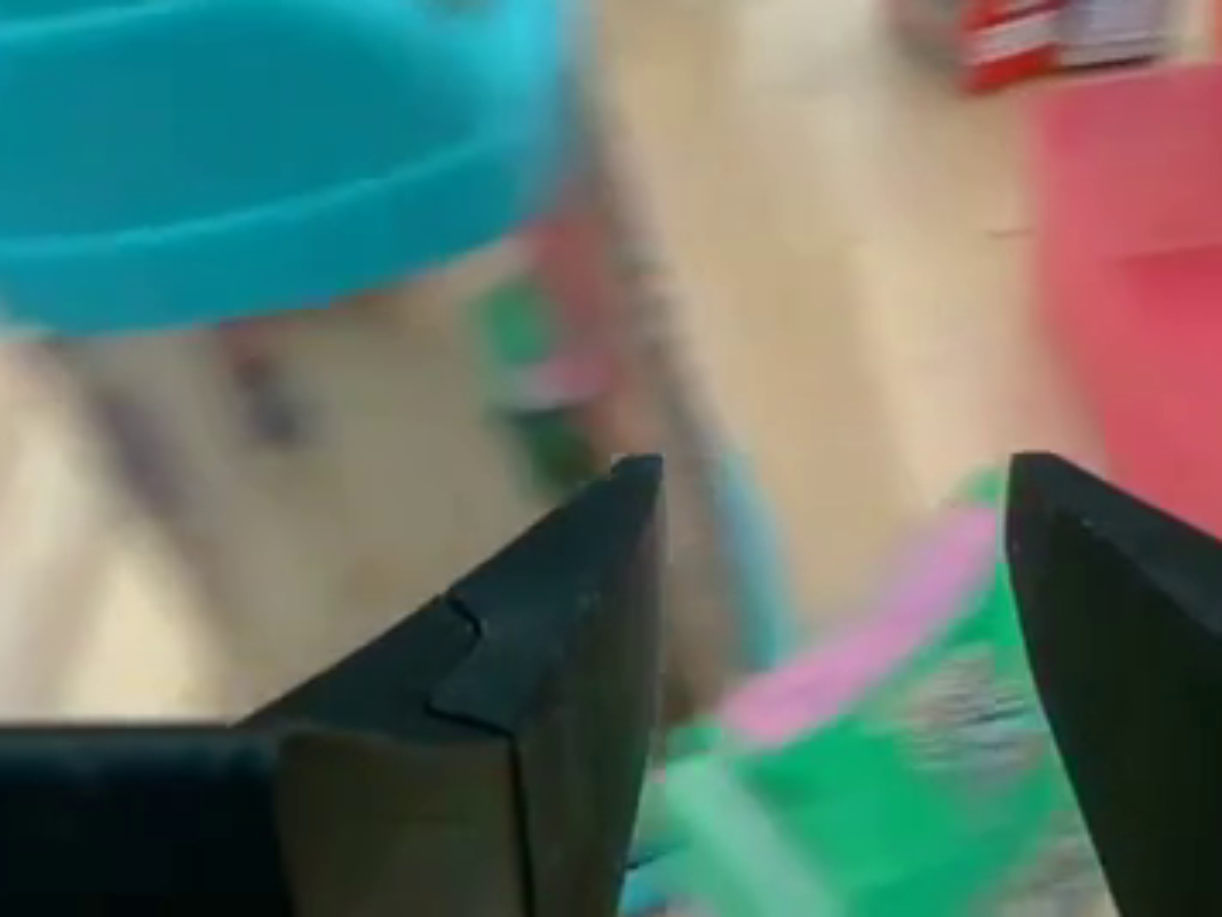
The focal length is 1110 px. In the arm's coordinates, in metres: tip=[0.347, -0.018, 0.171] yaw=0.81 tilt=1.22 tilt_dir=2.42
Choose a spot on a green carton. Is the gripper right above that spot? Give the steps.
Green carton: at (877, 750)
Where the gripper would land: (854, 755)
Error right in the image ~ 0.003 m
Error up in the image ~ 0.000 m
Image right, in the arm's axes = (cos(yaw), sin(yaw)) = (cos(0.81), sin(0.81)) = (0.689, 0.724)
Image up, in the arm's axes = (-sin(yaw), cos(yaw)) = (-0.724, 0.689)
Move = error right * image right + error up * image up = 0.003 * (0.689, 0.724) + 0.000 * (-0.724, 0.689) = (0.002, 0.002) m
New position = tip + move = (0.347, -0.018) + (0.002, 0.002) = (0.349, -0.016) m
Length of the move = sqrt(0.002**2 + 0.002**2) = 0.003 m
Lined up (within 0.02 m)? 0.003 < 0.02, so yes
